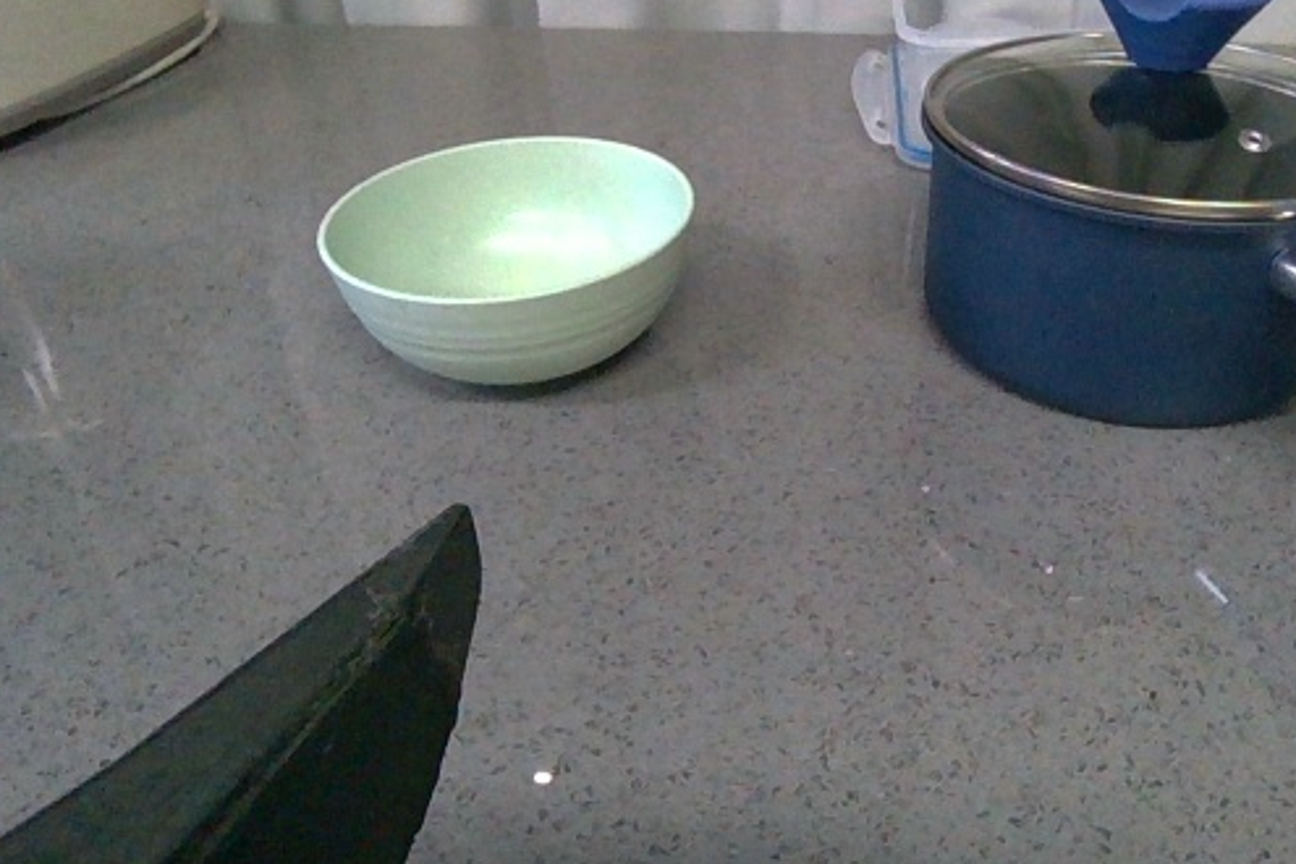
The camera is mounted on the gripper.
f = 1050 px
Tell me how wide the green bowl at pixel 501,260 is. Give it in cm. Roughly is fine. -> 12cm
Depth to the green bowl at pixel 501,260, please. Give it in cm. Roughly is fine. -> 44cm
